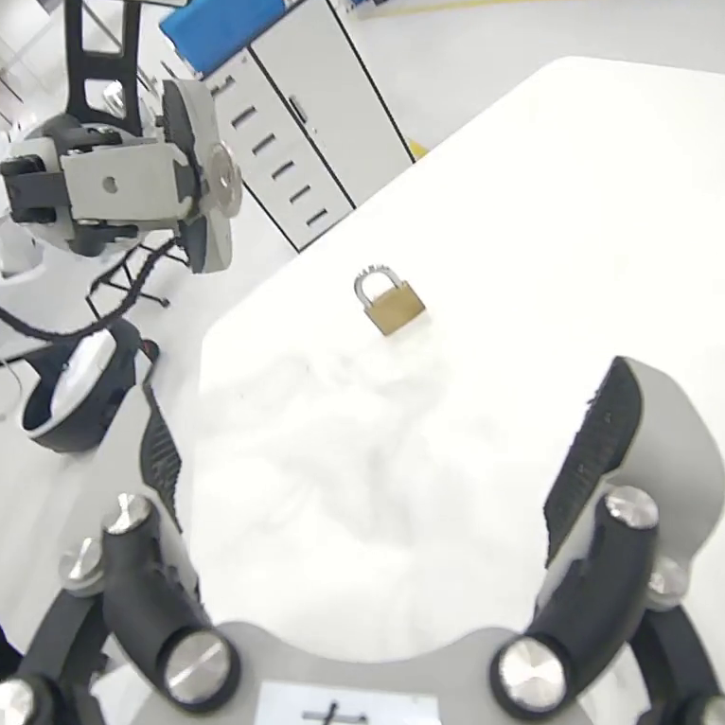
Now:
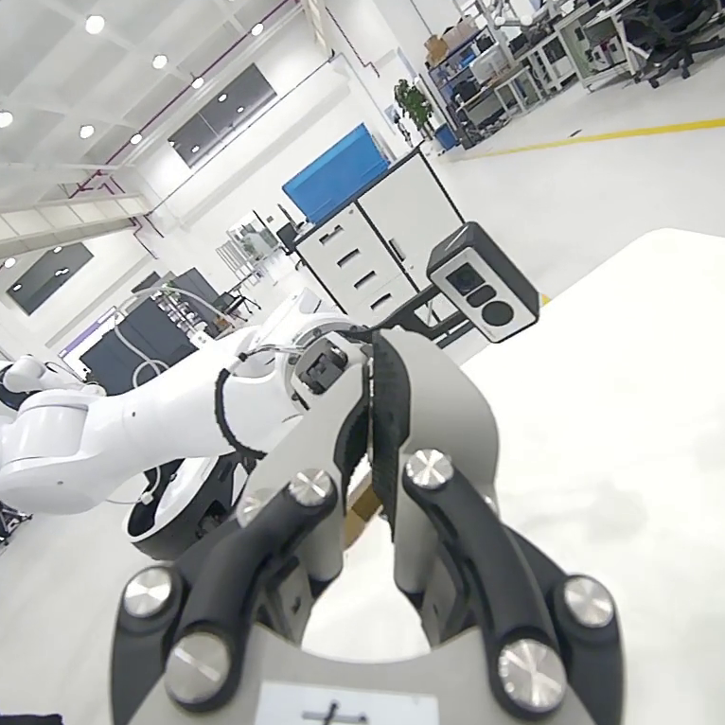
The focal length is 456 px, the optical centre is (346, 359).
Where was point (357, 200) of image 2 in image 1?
[250, 45]
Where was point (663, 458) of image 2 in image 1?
[547, 261]
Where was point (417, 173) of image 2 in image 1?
[319, 17]
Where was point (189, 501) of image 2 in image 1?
[88, 391]
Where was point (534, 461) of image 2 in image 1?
[425, 281]
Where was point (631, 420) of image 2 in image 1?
[520, 231]
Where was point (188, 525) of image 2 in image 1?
[92, 415]
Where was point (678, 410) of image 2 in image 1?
[565, 216]
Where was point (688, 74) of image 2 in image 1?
out of view
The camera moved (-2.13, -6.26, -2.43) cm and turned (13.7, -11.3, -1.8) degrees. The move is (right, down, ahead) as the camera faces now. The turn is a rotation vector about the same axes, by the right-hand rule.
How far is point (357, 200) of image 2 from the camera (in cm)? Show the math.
Match in image 1: (250, 45)
Lens distortion: too large to triangulate
Estimated depth ≈ 215.2 cm
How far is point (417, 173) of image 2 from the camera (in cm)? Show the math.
Match in image 1: (319, 17)
Lens distortion: too large to triangulate
Estimated depth ≈ 217.3 cm
